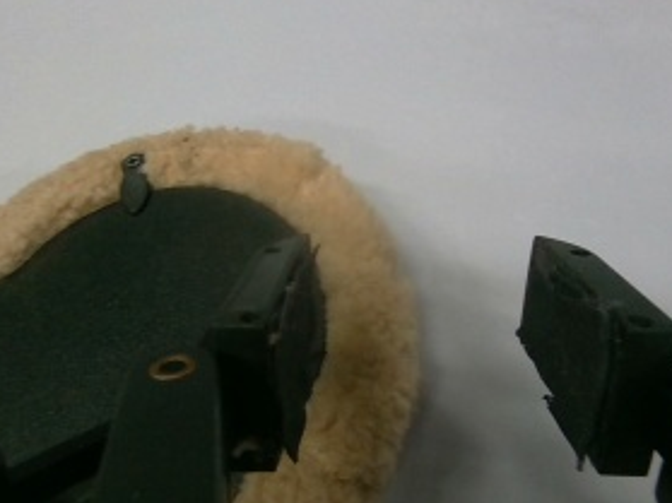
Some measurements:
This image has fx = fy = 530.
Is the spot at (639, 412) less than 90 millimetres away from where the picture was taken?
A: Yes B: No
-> A: Yes
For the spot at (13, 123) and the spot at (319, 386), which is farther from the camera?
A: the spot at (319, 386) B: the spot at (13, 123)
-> B: the spot at (13, 123)
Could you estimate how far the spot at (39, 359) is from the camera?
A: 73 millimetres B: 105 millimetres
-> B: 105 millimetres
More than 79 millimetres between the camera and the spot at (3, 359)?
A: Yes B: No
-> A: Yes
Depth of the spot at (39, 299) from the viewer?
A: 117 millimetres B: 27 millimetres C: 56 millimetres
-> A: 117 millimetres
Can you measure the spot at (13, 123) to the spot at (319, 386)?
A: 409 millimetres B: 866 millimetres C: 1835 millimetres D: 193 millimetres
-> D: 193 millimetres
